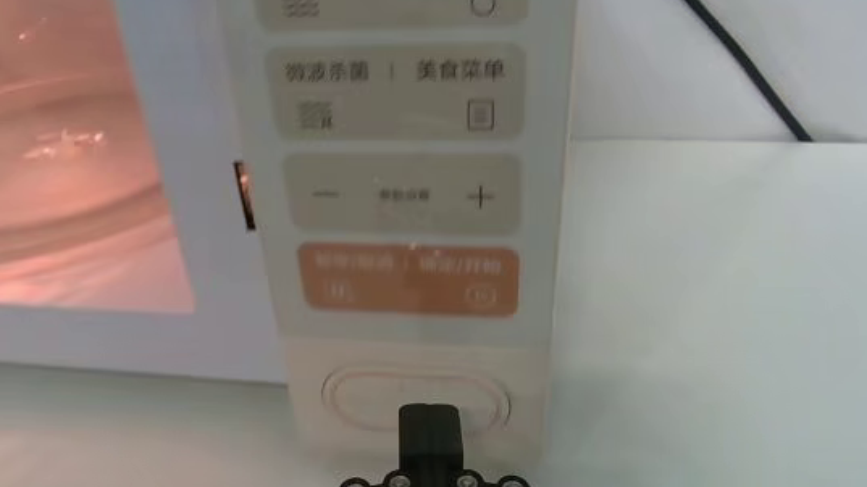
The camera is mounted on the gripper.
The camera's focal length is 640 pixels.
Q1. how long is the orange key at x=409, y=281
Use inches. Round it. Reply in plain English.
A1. The object referred to as the orange key at x=409, y=281 is roughly 2 inches long.

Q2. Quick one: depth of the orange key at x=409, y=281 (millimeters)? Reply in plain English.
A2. Seen from the camera, the orange key at x=409, y=281 lies at a depth of 171 millimeters.

